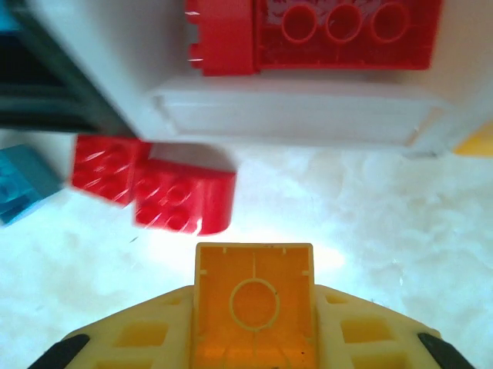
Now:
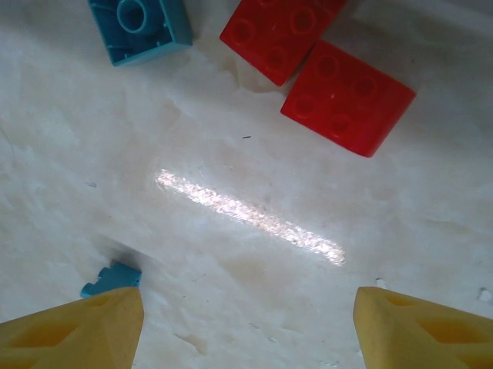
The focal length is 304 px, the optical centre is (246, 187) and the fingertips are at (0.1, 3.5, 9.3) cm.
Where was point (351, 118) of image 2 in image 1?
[181, 216]
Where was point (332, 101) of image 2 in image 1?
[165, 206]
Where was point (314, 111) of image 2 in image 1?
[154, 219]
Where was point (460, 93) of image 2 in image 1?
[270, 161]
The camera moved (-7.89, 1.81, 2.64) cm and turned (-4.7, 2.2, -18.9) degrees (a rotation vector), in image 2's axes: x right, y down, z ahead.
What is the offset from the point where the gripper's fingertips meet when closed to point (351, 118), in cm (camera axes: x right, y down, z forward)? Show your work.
Match in image 1: (181, 216)
Lens distortion: small
Without the rotation = (181, 216) rotated by (4.7, -2.2, 18.9) degrees = (167, 167)
Parallax in x = 167 - 351 = -184 px
Pixels from centre = 167 - 246 = -79 px
Depth = (focal length × move right - pixels from centre × move ahead) / parallax = (304 × (-7.89) - (-79) × 2.64) / (-184) = (-2398.56 - (-208.56)) / (-184) = -2190 / (-184) = 11.9 cm
Right of the camera = (x - centre x) × depth / focal length = (351 - 246) × 11.9 / 304 = 4.1 cm
Down from the camera = (y - centre y) × depth / focal length = (118 - 187) × 11.9 / 304 = -2.7 cm
Offset = (right, down, depth) - fingertips = (4.1, -2.7, 11.9) - (0.1, 3.5, 9.3) = (4.0, -6.2, 2.6) cm
Is that point where the fingertips would close? no
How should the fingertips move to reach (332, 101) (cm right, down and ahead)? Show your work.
Match in image 1: (165, 206)
Lens distortion: small
Without the rotation = (165, 206) rotated by (4.7, -2.2, 18.9) degrees = (155, 152)
Parallax in x = 155 - 332 = -177 px
Pixels from centre = 155 - 246 = -91 px
Depth = (focal length × move right - pixels from centre × move ahead) / parallax = (304 × (-7.89) - (-91) × 2.64) / (-177) = (-2398.56 - (-240.24)) / (-177) = -2158.32 / (-177) = 12.2 cm
Right of the camera = (x - centre x) × depth / focal length = (332 - 246) × 12.2 / 304 = 3.5 cm
Down from the camera = (y - centre y) × depth / focal length = (101 - 187) × 12.2 / 304 = -3.5 cm
Offset = (right, down, depth) - fingertips = (3.5, -3.5, 12.2) - (0.1, 3.5, 9.3) = (3.4, -7.0, 2.9) cm
Is that point where the fingertips would close? no
